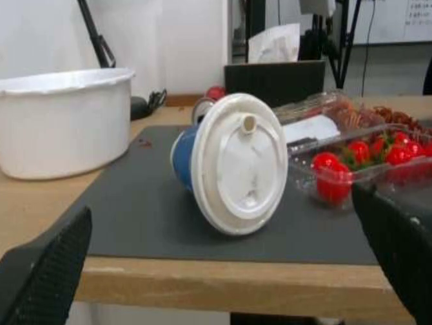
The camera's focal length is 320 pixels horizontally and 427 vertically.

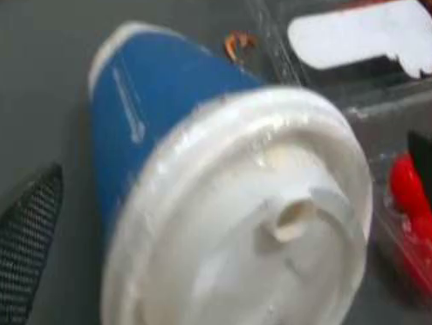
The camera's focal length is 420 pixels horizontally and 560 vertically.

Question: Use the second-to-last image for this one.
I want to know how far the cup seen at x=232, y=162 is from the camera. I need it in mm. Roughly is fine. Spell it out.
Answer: two hundred fifty millimetres

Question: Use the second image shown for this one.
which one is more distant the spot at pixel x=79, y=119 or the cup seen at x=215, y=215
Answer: the spot at pixel x=79, y=119

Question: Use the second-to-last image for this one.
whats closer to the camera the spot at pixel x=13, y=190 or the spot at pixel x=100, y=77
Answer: the spot at pixel x=13, y=190

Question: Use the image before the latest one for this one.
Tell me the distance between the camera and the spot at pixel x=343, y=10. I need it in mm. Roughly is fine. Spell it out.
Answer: two thousand three hundred seventy-three millimetres

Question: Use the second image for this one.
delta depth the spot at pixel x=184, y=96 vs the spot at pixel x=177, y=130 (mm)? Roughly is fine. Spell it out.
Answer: twenty-one millimetres

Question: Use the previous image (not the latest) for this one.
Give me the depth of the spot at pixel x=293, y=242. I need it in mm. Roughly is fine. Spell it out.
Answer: two hundred sixty-five millimetres

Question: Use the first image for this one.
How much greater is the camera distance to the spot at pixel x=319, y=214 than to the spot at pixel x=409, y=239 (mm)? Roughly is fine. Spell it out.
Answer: two hundred fourteen millimetres

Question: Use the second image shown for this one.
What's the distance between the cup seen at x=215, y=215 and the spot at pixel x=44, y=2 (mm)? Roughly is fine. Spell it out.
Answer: two hundred forty-two millimetres

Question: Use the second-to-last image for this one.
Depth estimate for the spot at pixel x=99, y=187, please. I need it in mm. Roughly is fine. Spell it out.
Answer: three hundred seventy millimetres

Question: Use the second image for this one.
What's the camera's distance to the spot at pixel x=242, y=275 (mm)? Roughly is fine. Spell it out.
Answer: one hundred twelve millimetres

